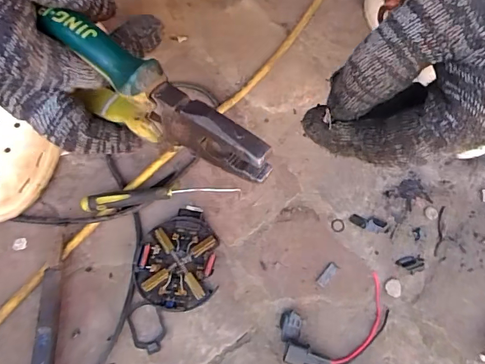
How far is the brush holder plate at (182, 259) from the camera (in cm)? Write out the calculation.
Endpoints: (181, 208), (181, 311)
Actual size ≈ 10.5 cm
Size in the image = 311 − 208 = 103 px
Focal length ≈ 420 px
Distance = focal length × actual size ÷ size in the image = 420 × 10.5 ÷ 103 = 42.8 cm
